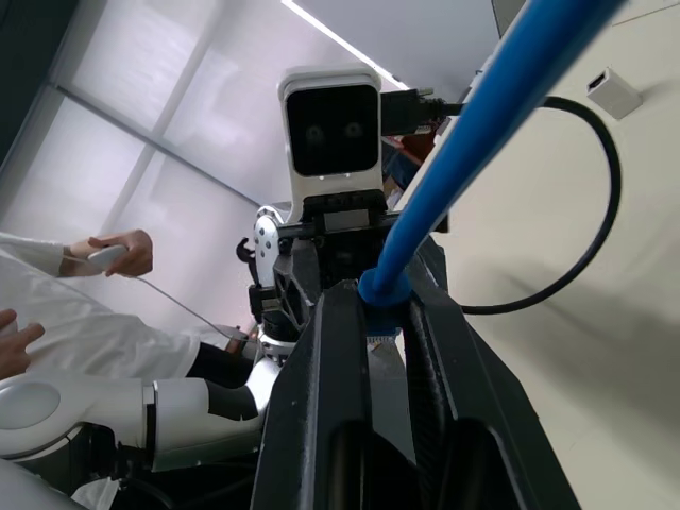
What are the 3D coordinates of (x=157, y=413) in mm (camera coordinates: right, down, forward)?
(-135, 122, 319)

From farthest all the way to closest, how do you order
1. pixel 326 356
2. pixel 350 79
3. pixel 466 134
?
pixel 350 79, pixel 326 356, pixel 466 134

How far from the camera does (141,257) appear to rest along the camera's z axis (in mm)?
897

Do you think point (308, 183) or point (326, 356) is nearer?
point (326, 356)

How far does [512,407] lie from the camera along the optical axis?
6.1 centimetres

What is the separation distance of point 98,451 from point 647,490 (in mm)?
336

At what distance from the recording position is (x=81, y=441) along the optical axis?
29.3cm

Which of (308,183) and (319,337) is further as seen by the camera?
(308,183)

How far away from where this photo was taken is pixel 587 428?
0.738ft

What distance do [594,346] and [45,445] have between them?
0.359 metres

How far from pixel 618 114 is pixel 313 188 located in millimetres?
277

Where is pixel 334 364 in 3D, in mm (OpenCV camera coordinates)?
(0, 17, 65)

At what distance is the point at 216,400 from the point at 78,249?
72.9 cm

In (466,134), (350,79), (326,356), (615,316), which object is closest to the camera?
(466,134)

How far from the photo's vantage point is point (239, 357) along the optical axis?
0.903m

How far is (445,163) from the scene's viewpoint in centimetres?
5.2

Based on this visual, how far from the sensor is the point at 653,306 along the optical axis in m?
0.226

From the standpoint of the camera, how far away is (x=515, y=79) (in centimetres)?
3.9

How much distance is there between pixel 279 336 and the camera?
0.327m

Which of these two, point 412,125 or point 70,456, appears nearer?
point 412,125

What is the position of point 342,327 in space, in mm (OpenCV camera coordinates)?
(1, 13, 73)

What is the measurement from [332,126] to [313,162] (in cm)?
1.8

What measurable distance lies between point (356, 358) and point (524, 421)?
0.085 ft
